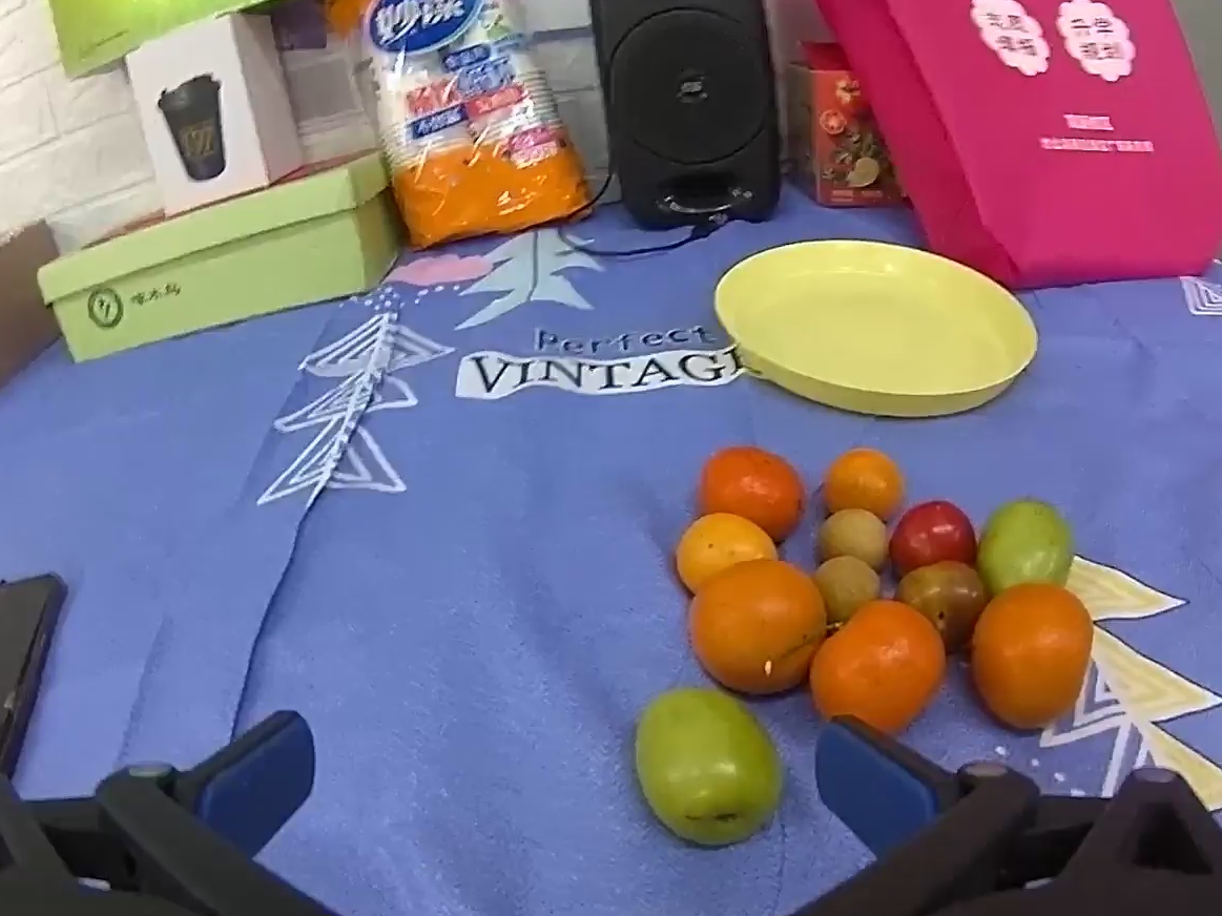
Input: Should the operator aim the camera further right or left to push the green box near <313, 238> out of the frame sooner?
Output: right
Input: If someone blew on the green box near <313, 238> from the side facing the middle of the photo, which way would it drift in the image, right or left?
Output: left
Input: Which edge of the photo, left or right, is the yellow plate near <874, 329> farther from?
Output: left
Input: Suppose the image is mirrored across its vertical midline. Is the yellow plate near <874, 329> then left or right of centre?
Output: left
